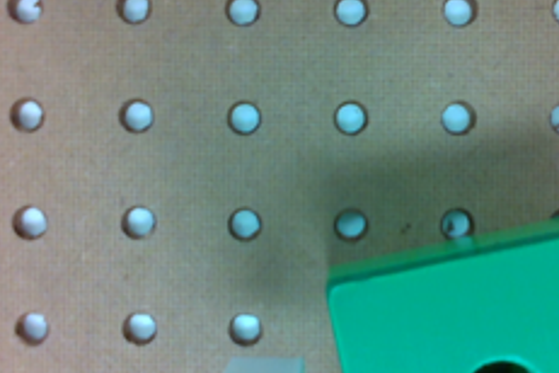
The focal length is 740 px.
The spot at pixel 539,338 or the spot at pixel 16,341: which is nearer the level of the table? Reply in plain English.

It's the spot at pixel 16,341.

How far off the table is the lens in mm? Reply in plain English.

It's 175 mm up.

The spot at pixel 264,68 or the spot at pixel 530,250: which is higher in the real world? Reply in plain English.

The spot at pixel 530,250 is higher.

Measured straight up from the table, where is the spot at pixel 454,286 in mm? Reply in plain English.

Its height is 31 mm.

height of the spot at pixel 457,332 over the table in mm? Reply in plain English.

Its height is 31 mm.

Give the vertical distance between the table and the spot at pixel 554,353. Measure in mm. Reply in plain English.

Its height is 31 mm.

